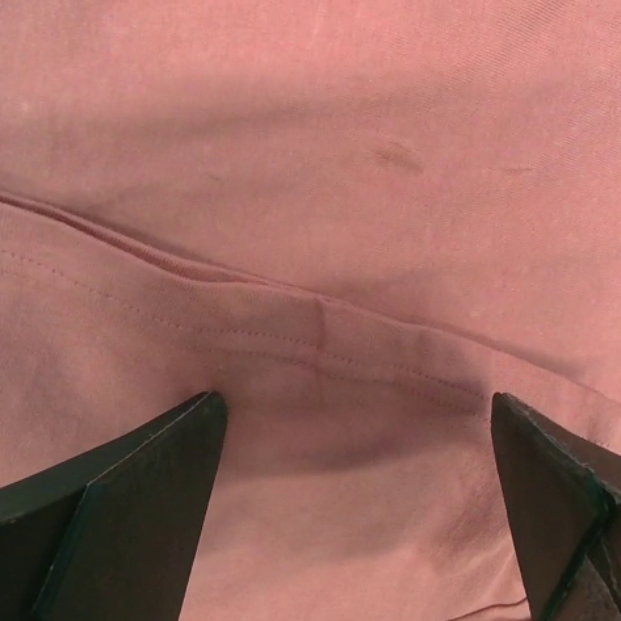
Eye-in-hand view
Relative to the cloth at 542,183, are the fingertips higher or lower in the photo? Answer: Lower
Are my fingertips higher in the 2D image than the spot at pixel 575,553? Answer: Yes
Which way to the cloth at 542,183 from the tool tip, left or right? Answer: Right
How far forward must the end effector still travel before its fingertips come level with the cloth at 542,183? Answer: About 5cm
